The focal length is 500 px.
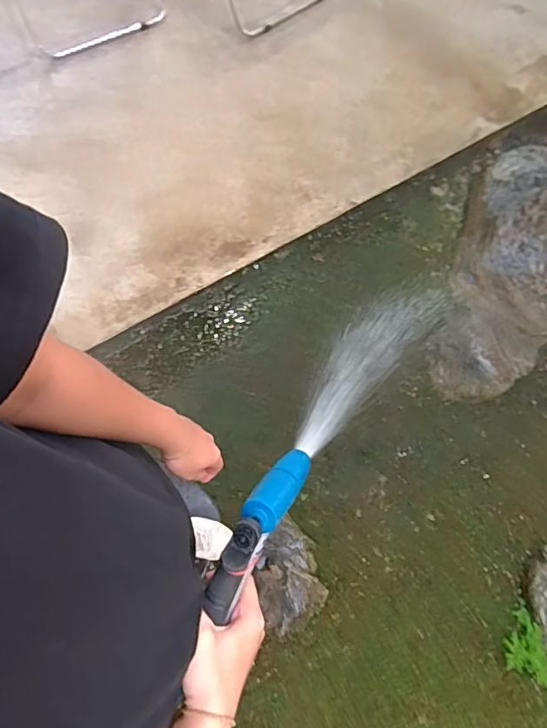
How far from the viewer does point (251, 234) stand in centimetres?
140.8

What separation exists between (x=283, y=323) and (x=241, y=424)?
0.300m

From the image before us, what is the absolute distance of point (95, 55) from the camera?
153.7cm

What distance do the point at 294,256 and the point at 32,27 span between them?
1031 millimetres

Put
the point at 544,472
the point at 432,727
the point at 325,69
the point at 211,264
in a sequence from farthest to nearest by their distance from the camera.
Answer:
the point at 325,69, the point at 211,264, the point at 544,472, the point at 432,727

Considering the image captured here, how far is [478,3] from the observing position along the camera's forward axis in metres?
1.662

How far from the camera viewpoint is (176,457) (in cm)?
51.9

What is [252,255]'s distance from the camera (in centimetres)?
140.0

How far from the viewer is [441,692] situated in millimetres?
974

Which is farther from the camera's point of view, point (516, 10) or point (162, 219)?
point (516, 10)

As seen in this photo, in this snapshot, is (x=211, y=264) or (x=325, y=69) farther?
(x=325, y=69)

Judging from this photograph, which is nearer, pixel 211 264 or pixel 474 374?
pixel 474 374

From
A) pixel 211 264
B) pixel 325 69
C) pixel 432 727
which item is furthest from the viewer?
pixel 325 69

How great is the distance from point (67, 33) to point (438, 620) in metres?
1.847

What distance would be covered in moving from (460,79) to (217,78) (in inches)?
28.56

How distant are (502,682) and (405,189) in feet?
4.125

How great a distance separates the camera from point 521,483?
3.952ft

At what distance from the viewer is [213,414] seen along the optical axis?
126.8cm

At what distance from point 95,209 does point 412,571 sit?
124.9 centimetres

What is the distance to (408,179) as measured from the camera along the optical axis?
149.4 cm

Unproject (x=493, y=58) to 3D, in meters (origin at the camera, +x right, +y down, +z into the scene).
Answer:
(0.659, -0.915, 1.587)

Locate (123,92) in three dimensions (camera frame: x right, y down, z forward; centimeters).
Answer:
(-43.5, -78.4, 151.2)

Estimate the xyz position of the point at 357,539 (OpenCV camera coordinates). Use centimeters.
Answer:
(19.5, 40.9, 115.0)
